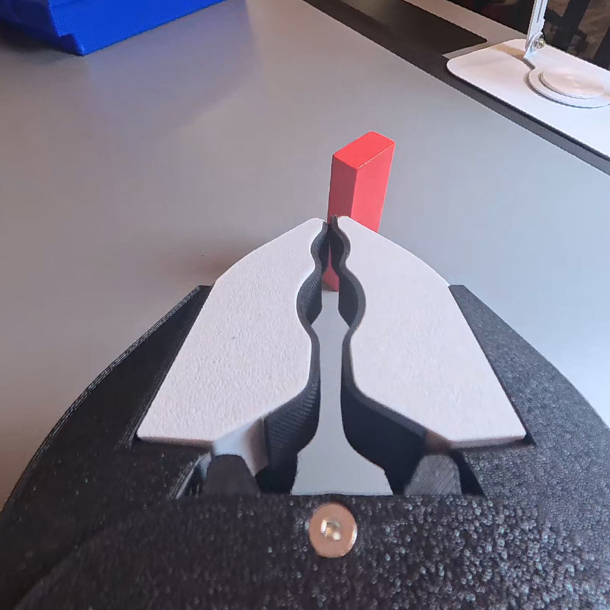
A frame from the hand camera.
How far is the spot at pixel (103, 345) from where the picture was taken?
The spot at pixel (103, 345) sits about 22.2 centimetres away.

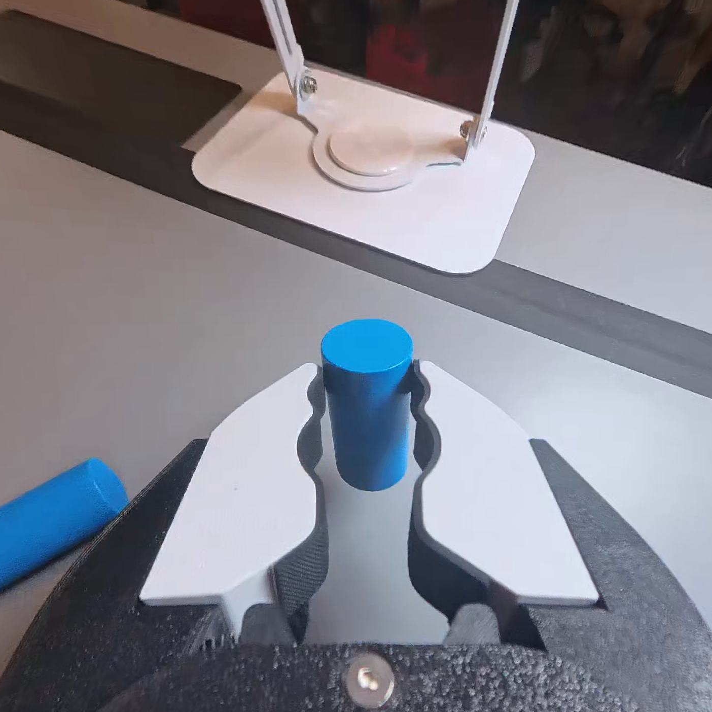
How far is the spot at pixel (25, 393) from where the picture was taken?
The spot at pixel (25, 393) sits about 22.0 centimetres away.

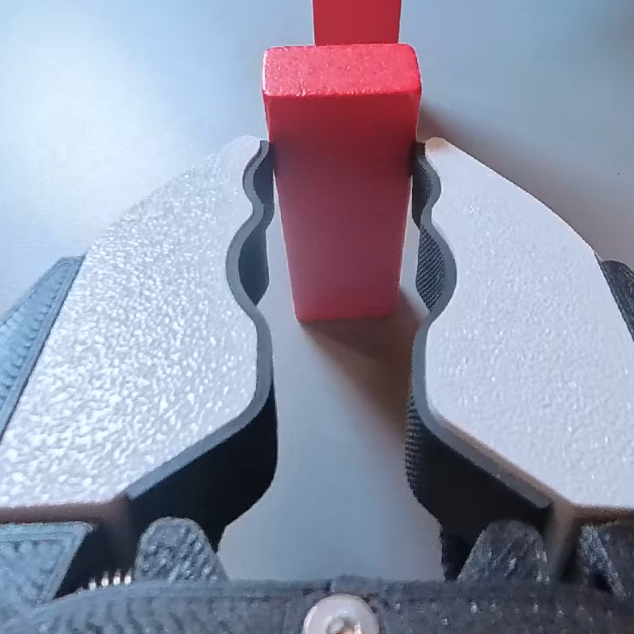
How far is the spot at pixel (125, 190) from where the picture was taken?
The spot at pixel (125, 190) sits about 22.1 centimetres away.

